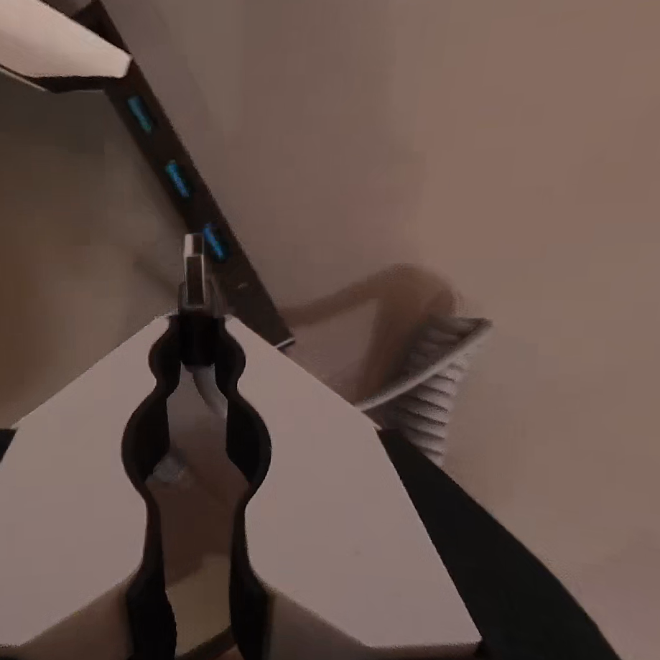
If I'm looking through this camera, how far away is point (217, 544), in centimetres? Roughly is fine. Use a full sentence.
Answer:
Relative to the camera, point (217, 544) sits at a depth of 20 centimetres.
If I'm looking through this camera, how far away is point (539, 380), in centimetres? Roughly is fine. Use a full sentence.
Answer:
Relative to the camera, point (539, 380) sits at a depth of 22 centimetres.
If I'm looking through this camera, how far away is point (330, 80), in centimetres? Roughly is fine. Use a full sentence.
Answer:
Relative to the camera, point (330, 80) sits at a depth of 21 centimetres.
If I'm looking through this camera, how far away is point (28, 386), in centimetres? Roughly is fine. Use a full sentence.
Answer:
Relative to the camera, point (28, 386) sits at a depth of 19 centimetres.
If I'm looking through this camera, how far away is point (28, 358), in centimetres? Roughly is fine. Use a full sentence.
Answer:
Relative to the camera, point (28, 358) sits at a depth of 19 centimetres.
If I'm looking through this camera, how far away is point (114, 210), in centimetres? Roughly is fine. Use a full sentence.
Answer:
Relative to the camera, point (114, 210) sits at a depth of 19 centimetres.
